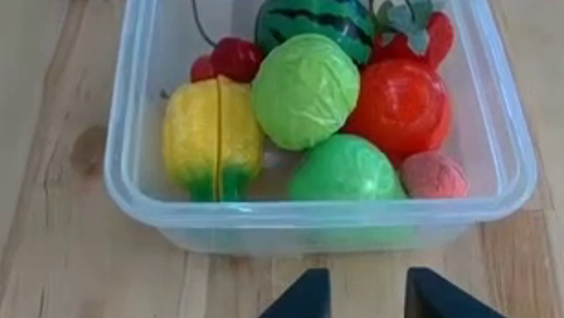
<question>When swapping the striped melon and the yellow pepper at pixel <212, 136>, which object travels toward the right of the frame: the striped melon or the yellow pepper at pixel <212, 136>?</question>
<answer>the yellow pepper</answer>
<question>Suppose the striped melon gets carried past the yellow pepper at pixel <212, 136> to its far side. Would it go right or left across the image?</question>
<answer>left</answer>
